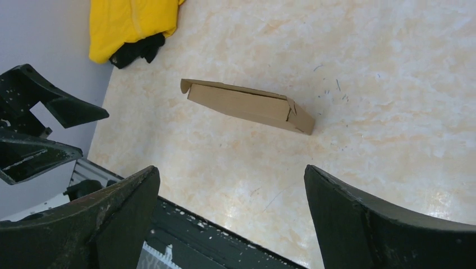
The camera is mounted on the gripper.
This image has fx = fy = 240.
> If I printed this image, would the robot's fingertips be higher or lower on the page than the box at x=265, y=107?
Lower.
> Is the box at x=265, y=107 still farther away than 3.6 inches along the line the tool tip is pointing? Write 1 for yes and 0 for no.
1
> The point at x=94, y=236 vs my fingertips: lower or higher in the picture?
Lower.
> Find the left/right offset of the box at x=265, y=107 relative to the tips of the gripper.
Right: 4.5 centimeters.
